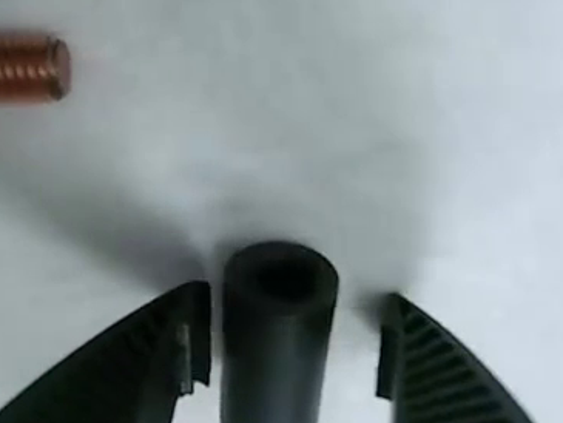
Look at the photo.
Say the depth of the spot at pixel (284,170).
4.2 in
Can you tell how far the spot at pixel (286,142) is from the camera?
4.0 in
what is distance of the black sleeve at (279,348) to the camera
4.5 in
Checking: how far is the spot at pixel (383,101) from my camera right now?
3.8 in
